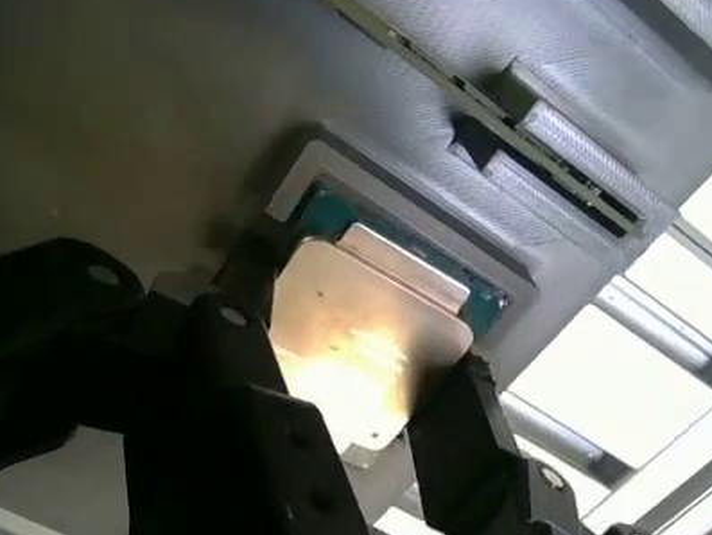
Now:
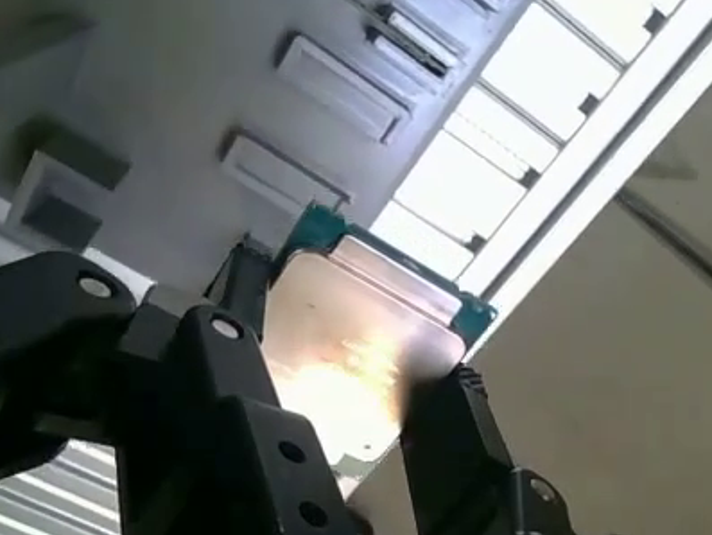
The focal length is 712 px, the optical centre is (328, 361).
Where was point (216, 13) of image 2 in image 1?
[141, 87]
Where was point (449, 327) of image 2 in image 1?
moved
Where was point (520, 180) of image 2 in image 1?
[710, 378]
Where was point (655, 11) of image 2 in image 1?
out of view
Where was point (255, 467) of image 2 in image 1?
on the gripper
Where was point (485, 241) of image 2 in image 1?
[632, 470]
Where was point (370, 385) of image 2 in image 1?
moved
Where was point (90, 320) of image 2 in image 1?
on the gripper
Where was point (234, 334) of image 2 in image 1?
on the gripper
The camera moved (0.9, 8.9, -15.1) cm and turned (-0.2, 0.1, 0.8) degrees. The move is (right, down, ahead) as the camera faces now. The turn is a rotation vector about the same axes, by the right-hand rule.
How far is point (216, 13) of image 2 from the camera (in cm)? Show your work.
Same point in image 1: (141, 87)
Lens distortion: small
With the camera's turn undone = (141, 87) rotated by (0.2, -0.1, -0.8) degrees = (136, 87)
Parallax in x = 136 - 216 = -80 px
Pixels from centre = 136 - 328 = -192 px
Depth = (focal length * move right - pixels from centre * move ahead) / parallax = (712 * 0.9 - (-192) * (-15.1)) / (-80) = (640.8 - 2899.2) / (-80) = -2258.4 / (-80) = 28.2 cm
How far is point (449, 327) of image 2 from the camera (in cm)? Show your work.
Same point in image 1: it moved, so can't triangulate
Depth by eye ≈ 14.1 cm
